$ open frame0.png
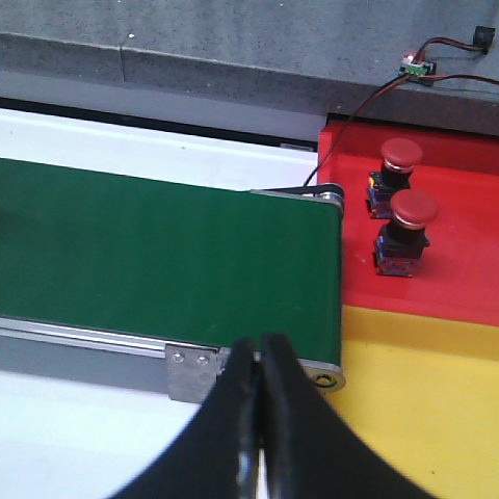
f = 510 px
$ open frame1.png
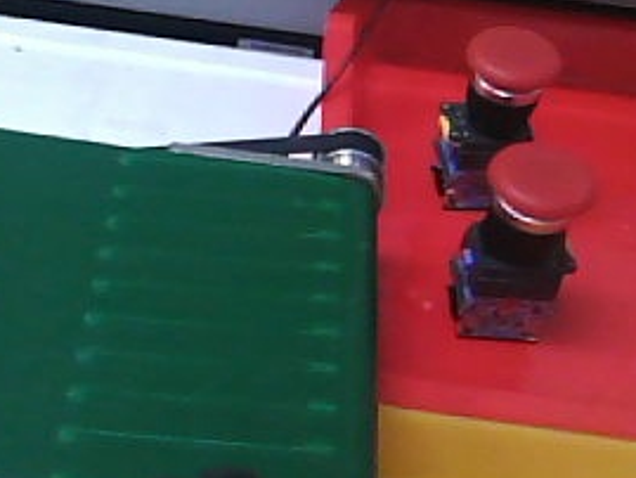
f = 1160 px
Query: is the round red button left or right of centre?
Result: right
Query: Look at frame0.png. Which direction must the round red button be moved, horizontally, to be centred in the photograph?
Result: left
